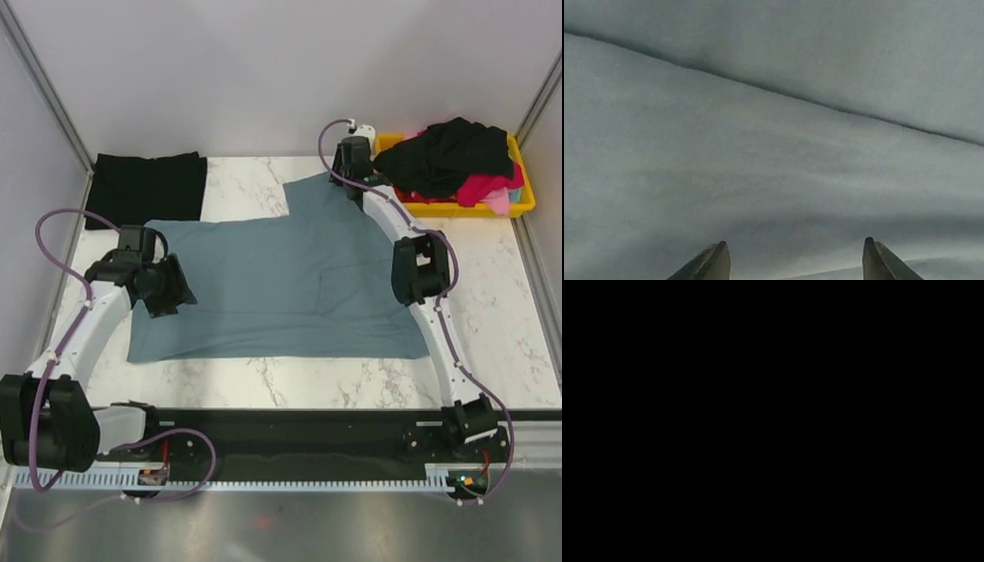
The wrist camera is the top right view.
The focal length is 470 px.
In the approach direction, what's the distance between the fingertips and the cloth at (769, 121) in inches?

3.6 inches

how far left-right is the cloth at (769, 121) relative to the hand
Measure in inches.

left by 0.5 inches

